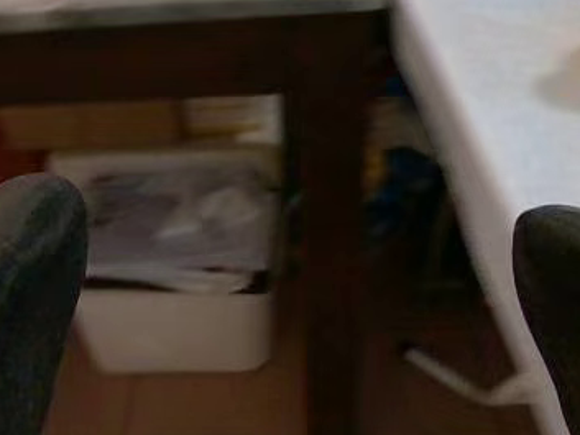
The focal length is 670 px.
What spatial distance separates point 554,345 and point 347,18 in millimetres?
412

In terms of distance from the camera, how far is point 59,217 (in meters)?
0.086

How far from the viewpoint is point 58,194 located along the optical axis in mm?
88

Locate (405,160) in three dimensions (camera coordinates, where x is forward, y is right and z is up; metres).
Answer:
(0.901, 0.154, 0.078)

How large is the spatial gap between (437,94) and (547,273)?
28.8 centimetres

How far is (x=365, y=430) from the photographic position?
38.65 inches

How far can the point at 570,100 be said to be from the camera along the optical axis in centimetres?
31.5

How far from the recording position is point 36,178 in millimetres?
92

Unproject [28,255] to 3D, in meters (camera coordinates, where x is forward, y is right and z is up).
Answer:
(0.075, -0.030, -0.004)

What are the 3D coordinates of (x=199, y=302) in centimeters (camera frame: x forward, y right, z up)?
(93.5, -12.6, -11.7)

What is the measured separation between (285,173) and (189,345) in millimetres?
319

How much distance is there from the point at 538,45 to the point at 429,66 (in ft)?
0.194

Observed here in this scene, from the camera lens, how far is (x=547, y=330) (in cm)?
9.6

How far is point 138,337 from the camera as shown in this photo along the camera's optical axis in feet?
3.278

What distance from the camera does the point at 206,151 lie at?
1060 millimetres

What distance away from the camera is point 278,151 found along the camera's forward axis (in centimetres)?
109.9

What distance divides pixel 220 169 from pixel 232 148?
48mm
